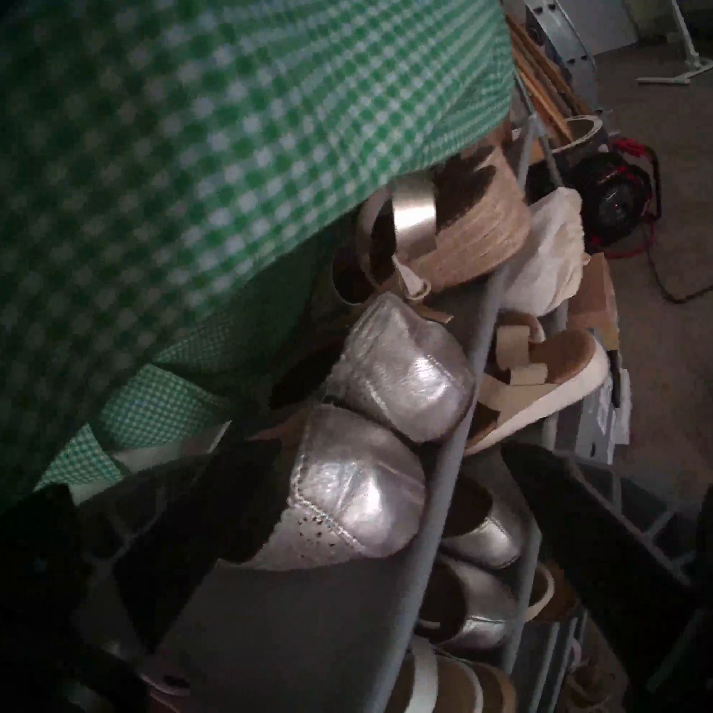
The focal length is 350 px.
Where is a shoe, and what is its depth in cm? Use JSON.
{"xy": [469, 607], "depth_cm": 22.6}
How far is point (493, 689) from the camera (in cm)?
19.7
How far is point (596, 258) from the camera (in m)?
0.543
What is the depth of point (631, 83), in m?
1.991
